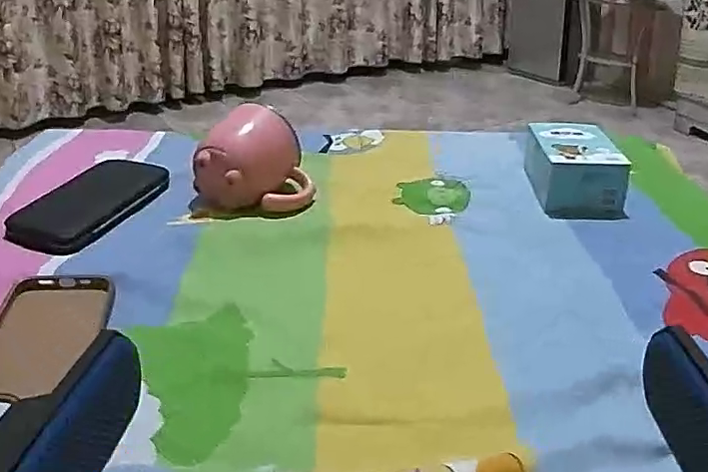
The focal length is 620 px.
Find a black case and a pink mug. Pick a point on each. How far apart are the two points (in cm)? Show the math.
Black case: at (87, 205), depth ≈ 46.4 cm
Pink mug: at (250, 173), depth ≈ 47.7 cm
Difference in the image plane ≈ 14.1 cm
Depth difference = 47.7 - 46.4 = 1.3 cm
Total distance = √(difference in the image plane² + depth difference²) = √(14.1² + 1.3²) = 14.2 cm
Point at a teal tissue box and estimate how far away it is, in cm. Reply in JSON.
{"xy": [576, 183], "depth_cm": 49.1}
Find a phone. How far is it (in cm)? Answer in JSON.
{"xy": [40, 352], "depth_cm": 30.2}
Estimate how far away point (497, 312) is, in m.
0.369
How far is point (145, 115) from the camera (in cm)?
237.4
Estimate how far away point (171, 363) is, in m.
0.312
